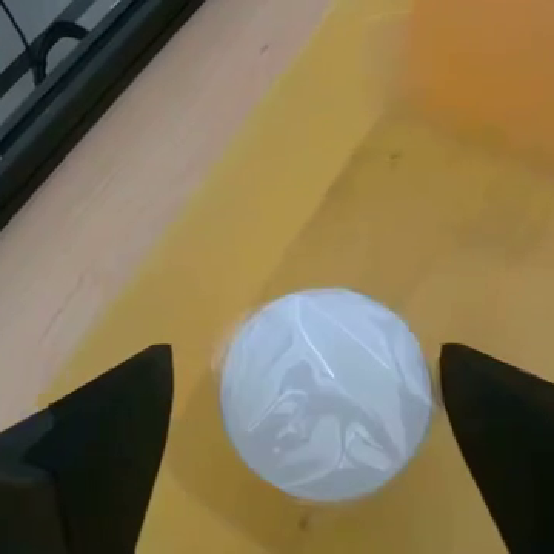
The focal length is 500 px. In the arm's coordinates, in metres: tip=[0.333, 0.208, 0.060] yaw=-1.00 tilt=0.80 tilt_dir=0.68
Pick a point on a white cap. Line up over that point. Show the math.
White cap: pixel (323, 396)
Spot straight below the gripper: (310, 368)
Error right in the image ~ 0.002 m
Error up in the image ~ -0.007 m
Image right, in the arm's axes = (cos(yaw), sin(yaw)) = (cos(-1.00), sin(-1.00)) = (0.540, -0.841)
Image up, in the arm's axes = (-sin(yaw), cos(yaw)) = (0.841, 0.540)
Move = error right * image right + error up * image up = 0.002 * (0.540, -0.841) + (-0.007) * (0.841, 0.540) = (-0.005, -0.005) m
Goal = tip + move = (0.333, 0.208) + (-0.005, -0.005) = (0.328, 0.203) m
Length of the move = sqrt((-0.005)**2 + (-0.005)**2) = 0.007 m
Lined up before the move (within 0.02 m)? 0.007 < 0.02, so yes
